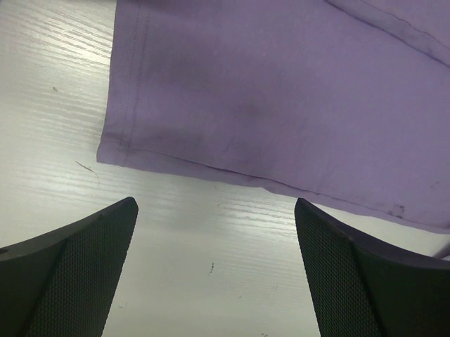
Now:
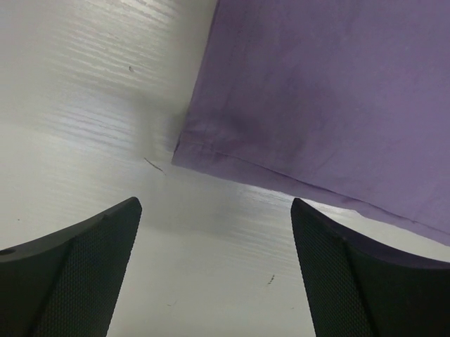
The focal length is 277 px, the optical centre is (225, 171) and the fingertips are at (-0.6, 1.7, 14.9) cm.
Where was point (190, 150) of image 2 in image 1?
[109, 148]
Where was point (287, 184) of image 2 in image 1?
[196, 170]
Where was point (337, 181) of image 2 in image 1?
[240, 163]
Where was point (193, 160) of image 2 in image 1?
[113, 156]
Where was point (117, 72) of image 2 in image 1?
[43, 92]
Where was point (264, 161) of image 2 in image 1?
[173, 151]
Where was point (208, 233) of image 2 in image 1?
[143, 225]
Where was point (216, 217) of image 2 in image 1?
[148, 208]
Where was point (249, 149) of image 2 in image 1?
[159, 143]
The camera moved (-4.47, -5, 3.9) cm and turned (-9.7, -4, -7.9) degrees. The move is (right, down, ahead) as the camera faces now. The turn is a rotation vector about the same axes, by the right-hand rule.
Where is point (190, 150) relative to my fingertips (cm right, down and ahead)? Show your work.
Match in image 1: (109, 148)
Lens distortion: small
With the camera's turn undone = (109, 148) rotated by (9.7, 4, 7.9) degrees = (135, 86)
Shift in y = 86 - 150 = -64 px
Pixels from centre = 86 - 171 = -85 px
Depth = (focal length * move down - pixels from centre * move ahead) / shift = (277 * (-5) - (-85) * 3.9) / (-64) = (-1385 - (-331.5)) / (-64) = -1053.5 / (-64) = 16.5 cm
Right of the camera = (x - centre x) * depth / focal length = (190 - 225) * 16.5 / 277 = -2.1 cm
Down from the camera = (y - centre y) * depth / focal length = (150 - 171) * 16.5 / 277 = -1.3 cm
From the fingertips = (right, down, depth) - fingertips = (-2.1, -1.3, 16.5) - (-0.6, 1.7, 14.9) = (-1.5, -3.0, 1.6) cm
Between the fingers? no
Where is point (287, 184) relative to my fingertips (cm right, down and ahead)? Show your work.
Match in image 1: (196, 170)
Lens distortion: small
With the camera's turn undone = (196, 170) rotated by (9.7, 4, 7.9) degrees = (219, 120)
Shift in x = 219 - 287 = -68 px
Pixels from centre = 219 - 225 = -6 px
Depth = (focal length * move right - pixels from centre * move ahead) / shift = (277 * (-4.47) - (-6) * 3.9) / (-68) = (-1238.19 - (-23.4)) / (-68) = -1214.79 / (-68) = 17.9 cm
Right of the camera = (x - centre x) * depth / focal length = (287 - 225) * 17.9 / 277 = 4.0 cm
Down from the camera = (y - centre y) * depth / focal length = (184 - 171) * 17.9 / 277 = 0.8 cm
From the fingertips = (right, down, depth) - fingertips = (4.0, 0.8, 17.9) - (-0.6, 1.7, 14.9) = (4.6, -0.9, 3.0) cm
Between the fingers? no
